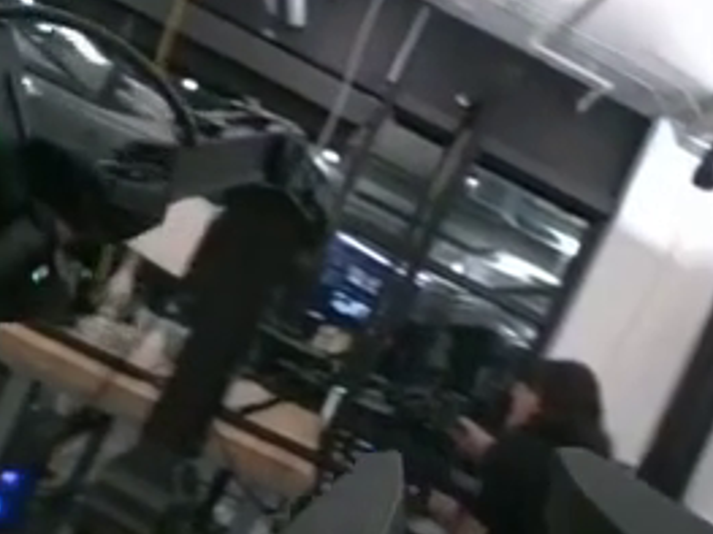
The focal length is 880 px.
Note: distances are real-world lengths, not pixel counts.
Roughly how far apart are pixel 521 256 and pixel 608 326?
0.630 metres

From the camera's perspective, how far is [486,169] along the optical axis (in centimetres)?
481.0

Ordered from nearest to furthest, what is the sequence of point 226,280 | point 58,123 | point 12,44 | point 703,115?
point 12,44 < point 58,123 < point 226,280 < point 703,115

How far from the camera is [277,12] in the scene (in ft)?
15.275

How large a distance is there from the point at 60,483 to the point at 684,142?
3.348m

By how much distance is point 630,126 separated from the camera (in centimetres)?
485.9

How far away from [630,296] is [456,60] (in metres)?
1.620

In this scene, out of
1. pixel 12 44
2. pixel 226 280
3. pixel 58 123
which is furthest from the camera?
pixel 226 280

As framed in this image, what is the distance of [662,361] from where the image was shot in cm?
402.1

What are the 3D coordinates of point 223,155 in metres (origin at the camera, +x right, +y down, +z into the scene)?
(-0.077, -0.064, 0.527)

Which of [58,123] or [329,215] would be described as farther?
[329,215]

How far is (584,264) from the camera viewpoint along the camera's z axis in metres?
4.318

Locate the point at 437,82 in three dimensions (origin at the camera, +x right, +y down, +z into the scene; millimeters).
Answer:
(448, -987, 4825)

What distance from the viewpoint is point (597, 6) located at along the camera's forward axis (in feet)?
14.318

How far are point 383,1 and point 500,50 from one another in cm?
68.2

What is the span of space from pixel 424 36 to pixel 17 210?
4639mm

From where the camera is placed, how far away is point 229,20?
4655mm

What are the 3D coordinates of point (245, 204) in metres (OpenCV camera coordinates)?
(-0.080, -0.044, 0.653)

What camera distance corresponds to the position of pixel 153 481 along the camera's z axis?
2.156 feet

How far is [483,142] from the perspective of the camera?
4821mm

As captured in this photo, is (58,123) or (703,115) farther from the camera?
(703,115)

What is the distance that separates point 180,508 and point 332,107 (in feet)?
13.798
